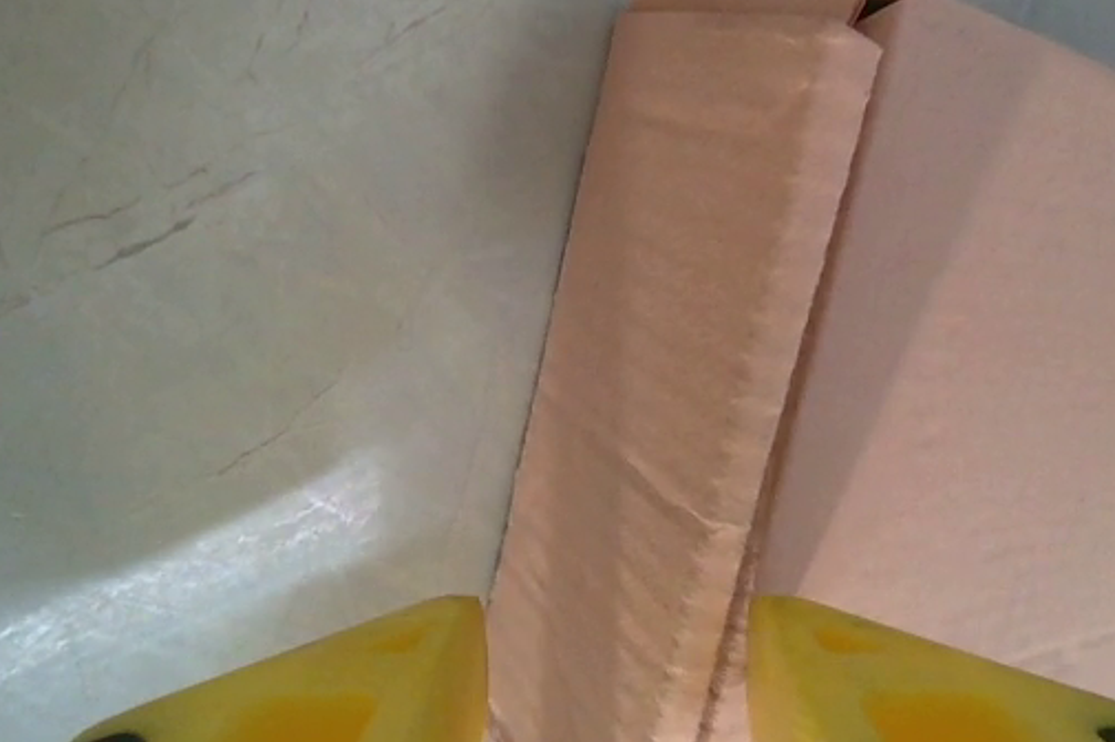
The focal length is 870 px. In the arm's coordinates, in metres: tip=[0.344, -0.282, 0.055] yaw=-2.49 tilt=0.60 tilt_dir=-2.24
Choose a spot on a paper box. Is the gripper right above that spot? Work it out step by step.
Paper box: at (932, 319)
Going straight down, the gripper lands at: (615, 644)
Offset right in the image ≈ 0.036 m
Offset up in the image ≈ 0.033 m
Image right, in the arm's axes = (cos(yaw), sin(yaw)) = (cos(-2.49), sin(-2.49)) = (-0.795, -0.606)
Image up, in the arm's axes = (-sin(yaw), cos(yaw)) = (0.606, -0.795)
Move = offset right × image right + offset up × image up = 0.036 × (-0.795, -0.606) + 0.033 × (0.606, -0.795) = (-0.009, -0.048) m
Target = tip + move = (0.344, -0.282) + (-0.009, -0.048) = (0.335, -0.330) m
Length of the move = √((-0.009)² + (-0.048)²) = 0.049 m
Lined up (within 0.02 m)? 0.049 ≥ 0.02, so no
